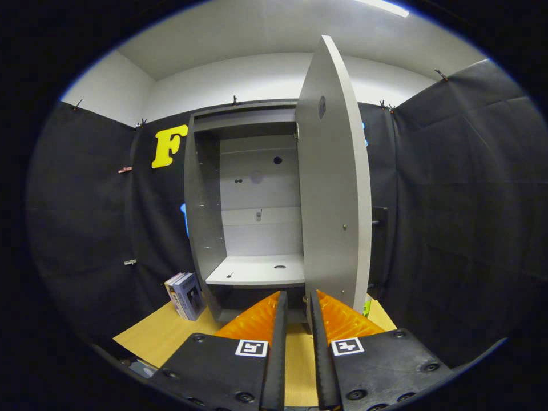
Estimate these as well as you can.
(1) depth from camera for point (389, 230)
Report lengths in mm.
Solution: 957 millimetres
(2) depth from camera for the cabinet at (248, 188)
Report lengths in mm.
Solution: 789 millimetres
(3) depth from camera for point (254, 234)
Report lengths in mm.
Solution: 795 millimetres
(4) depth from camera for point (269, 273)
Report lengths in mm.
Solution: 579 millimetres
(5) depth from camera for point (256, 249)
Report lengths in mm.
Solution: 798 millimetres
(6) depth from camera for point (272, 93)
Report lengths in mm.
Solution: 966 millimetres
